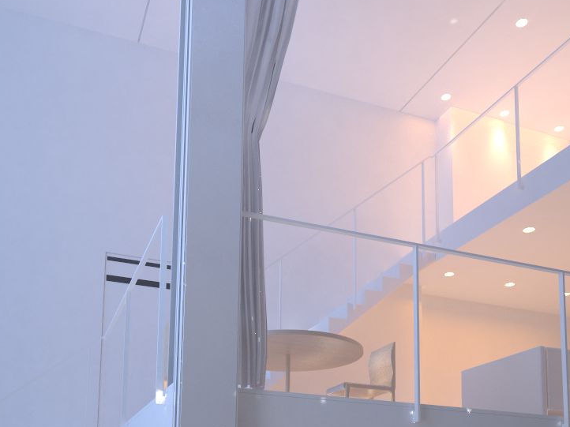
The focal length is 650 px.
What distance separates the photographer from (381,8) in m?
4.02

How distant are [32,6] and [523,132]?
3.17m

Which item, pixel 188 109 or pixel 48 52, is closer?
pixel 188 109

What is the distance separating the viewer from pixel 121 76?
4.09 m

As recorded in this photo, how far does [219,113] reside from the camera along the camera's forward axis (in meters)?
1.92

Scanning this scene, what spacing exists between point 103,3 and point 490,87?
2345 millimetres

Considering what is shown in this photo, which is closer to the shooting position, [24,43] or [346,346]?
[346,346]

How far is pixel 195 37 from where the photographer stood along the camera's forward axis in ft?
6.50

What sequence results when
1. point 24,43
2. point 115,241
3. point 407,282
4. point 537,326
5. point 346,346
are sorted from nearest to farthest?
point 346,346, point 115,241, point 24,43, point 407,282, point 537,326

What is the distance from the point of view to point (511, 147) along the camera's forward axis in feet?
15.9

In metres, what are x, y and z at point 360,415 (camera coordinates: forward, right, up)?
(1.79, 0.22, -0.55)

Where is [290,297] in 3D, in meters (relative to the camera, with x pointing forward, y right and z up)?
(3.93, 0.03, -0.49)

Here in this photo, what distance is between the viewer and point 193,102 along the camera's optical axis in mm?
1897

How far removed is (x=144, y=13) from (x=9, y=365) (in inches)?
80.2

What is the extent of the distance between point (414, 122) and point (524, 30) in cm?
88

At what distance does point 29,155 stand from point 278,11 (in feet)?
6.38

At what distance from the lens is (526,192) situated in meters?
3.40

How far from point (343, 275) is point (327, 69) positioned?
1.22m

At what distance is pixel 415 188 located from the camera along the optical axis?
4614 millimetres

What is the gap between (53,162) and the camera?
146 inches

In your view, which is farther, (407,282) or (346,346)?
(407,282)

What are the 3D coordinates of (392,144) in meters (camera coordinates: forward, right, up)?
(4.68, 0.70, 0.41)

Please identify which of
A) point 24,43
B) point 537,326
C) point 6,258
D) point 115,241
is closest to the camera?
point 6,258
